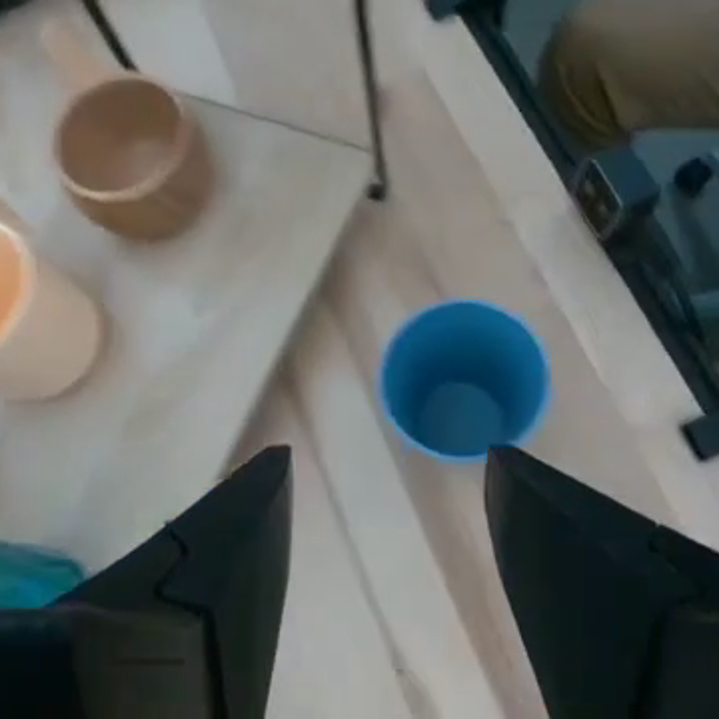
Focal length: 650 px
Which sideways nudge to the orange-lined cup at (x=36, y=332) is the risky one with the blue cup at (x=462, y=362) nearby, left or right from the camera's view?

Right.

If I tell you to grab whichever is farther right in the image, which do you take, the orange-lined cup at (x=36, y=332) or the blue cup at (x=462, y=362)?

The blue cup.

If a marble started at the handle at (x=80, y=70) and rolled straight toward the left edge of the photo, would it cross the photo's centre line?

No.

